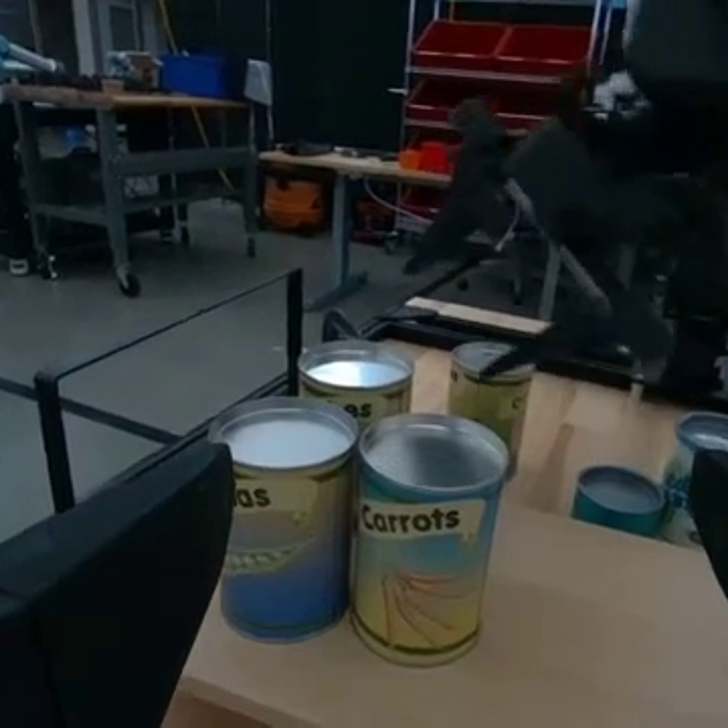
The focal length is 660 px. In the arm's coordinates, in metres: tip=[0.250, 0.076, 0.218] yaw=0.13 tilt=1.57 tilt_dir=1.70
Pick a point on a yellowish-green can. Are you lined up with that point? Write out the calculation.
Yellowish-green can: pixel (488, 401)
Where the gripper would land if lowered vertically: below the picture
Offset right in the picture: about 0.054 m
Offset up in the picture: about 0.379 m
Picture right, in the arm's axes = (cos(yaw), sin(yaw)) = (cos(0.13), sin(0.13)) = (0.992, 0.130)
Picture up, in the arm's axes = (-sin(yaw), cos(yaw)) = (-0.130, 0.992)
Move = offset right * picture right + offset up * picture up = 0.054 * (0.992, 0.130) + 0.379 * (-0.130, 0.992) = (0.004, 0.383) m
Target = tip + move = (0.250, 0.076) + (0.004, 0.383) = (0.254, 0.459) m
Length of the move = sqrt(0.004^2 + 0.383^2) = 0.383 m
Lined up (within 0.02 m)? 0.383 >= 0.02, so no
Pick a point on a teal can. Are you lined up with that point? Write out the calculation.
Teal can: pixel (619, 502)
Where the gripper would land if lowered vertically: below the picture
Offset right in the picture: about 0.149 m
Offset up in the picture: about 0.313 m
Picture right, in the arm's axes = (cos(yaw), sin(yaw)) = (cos(0.13), sin(0.13)) = (0.992, 0.130)
Picture up, in the arm's axes = (-sin(yaw), cos(yaw)) = (-0.130, 0.992)
Move = offset right * picture right + offset up * picture up = 0.149 * (0.992, 0.130) + 0.313 * (-0.130, 0.992) = (0.107, 0.330) m
Target = tip + move = (0.250, 0.076) + (0.107, 0.330) = (0.357, 0.406) m
Length of the move = sqrt(0.107^2 + 0.330^2) = 0.347 m
Lined up (within 0.02 m)? 0.347 >= 0.02, so no
